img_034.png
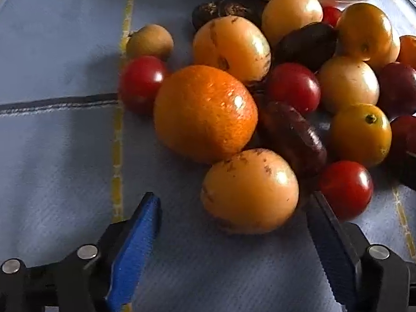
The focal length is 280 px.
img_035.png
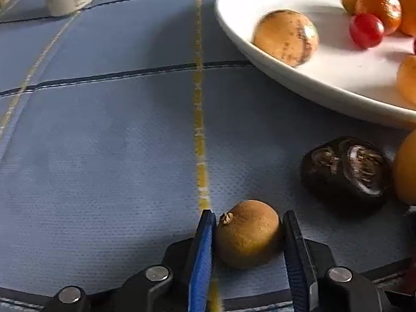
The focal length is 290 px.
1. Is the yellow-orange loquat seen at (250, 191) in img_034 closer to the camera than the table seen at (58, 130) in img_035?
Yes.
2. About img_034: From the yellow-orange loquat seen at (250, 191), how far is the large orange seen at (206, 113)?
Roughly 3.4 centimeters.
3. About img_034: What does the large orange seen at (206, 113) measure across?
Roughly 4.5 centimeters.
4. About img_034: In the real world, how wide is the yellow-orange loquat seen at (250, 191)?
Roughly 3.8 centimeters.
